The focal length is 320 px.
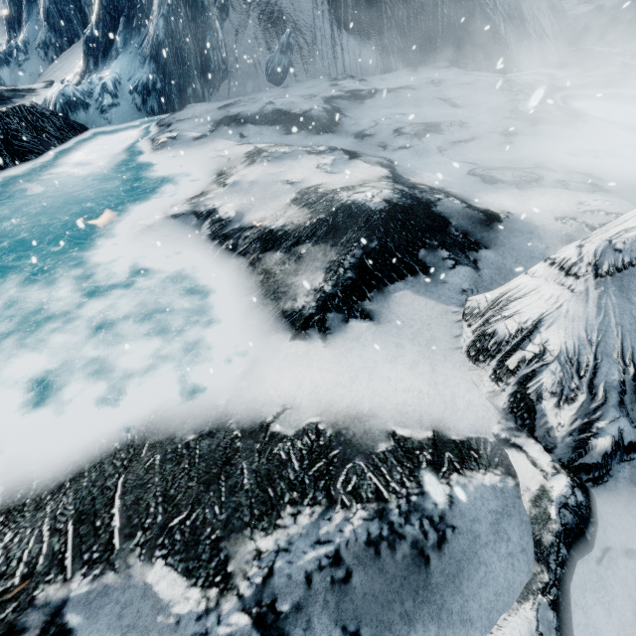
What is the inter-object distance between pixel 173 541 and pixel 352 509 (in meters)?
1.43

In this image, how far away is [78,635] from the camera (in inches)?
78.4

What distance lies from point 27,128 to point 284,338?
14147 mm

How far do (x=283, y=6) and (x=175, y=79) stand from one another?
6.87 metres

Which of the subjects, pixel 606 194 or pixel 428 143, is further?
pixel 428 143

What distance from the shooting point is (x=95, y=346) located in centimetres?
481

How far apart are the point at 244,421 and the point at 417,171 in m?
7.26

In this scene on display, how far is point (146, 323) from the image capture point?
5105mm

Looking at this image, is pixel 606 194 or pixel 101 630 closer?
pixel 101 630

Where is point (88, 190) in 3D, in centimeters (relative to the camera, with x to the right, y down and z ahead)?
(-679, -378, 942)

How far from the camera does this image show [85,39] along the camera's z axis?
15.2m

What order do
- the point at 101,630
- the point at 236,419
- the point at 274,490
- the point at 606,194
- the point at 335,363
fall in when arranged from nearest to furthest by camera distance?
the point at 101,630, the point at 274,490, the point at 236,419, the point at 335,363, the point at 606,194

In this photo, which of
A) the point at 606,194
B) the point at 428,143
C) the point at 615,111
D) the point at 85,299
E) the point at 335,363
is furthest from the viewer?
the point at 615,111

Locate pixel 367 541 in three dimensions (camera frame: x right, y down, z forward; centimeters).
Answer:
(38, 174, 249)

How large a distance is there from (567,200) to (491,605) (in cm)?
699

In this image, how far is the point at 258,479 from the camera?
2.87 metres

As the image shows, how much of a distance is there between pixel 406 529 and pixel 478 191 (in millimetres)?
6915

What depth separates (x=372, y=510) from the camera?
266cm

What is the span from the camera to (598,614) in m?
2.33

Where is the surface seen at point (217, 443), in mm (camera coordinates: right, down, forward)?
(-1036, 1291, 3266)

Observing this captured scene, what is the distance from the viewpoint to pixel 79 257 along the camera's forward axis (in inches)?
259

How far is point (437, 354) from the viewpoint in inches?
158

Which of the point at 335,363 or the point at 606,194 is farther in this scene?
the point at 606,194
